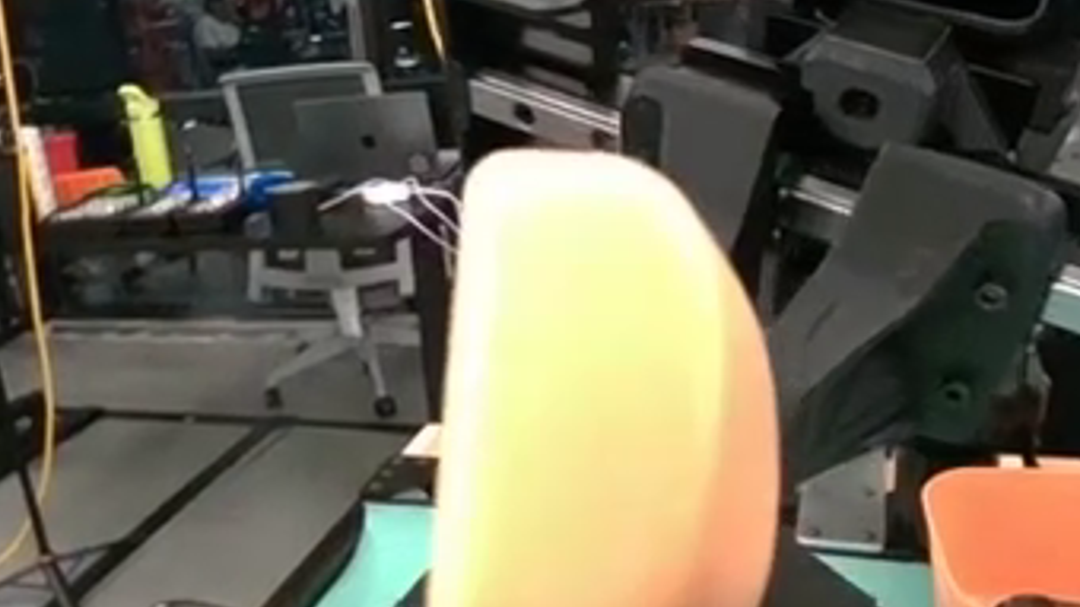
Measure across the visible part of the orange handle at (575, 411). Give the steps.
Actual size ≈ 2.3 cm
Edges: (445, 400), (781, 429)
Size in the image = √((781 − 445)² + (429 − 400)²) = 337 px
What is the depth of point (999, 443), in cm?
57.1
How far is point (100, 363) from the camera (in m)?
3.616
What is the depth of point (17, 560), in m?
2.371
